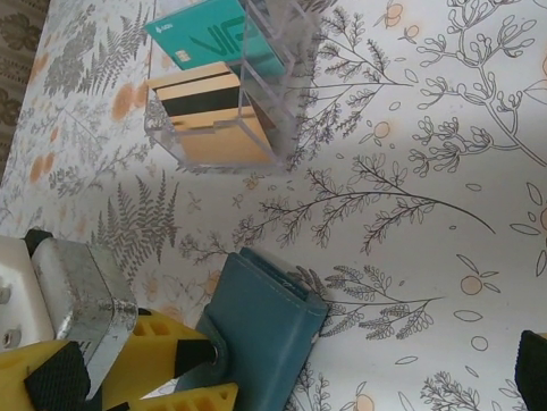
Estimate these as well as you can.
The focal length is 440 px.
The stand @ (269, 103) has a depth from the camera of 250 millimeters.
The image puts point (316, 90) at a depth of 265 millimeters.
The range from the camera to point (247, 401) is 224 millimeters.
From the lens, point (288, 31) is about 260 millimeters away.
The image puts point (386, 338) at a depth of 200 millimeters.
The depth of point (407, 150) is 213 millimeters.
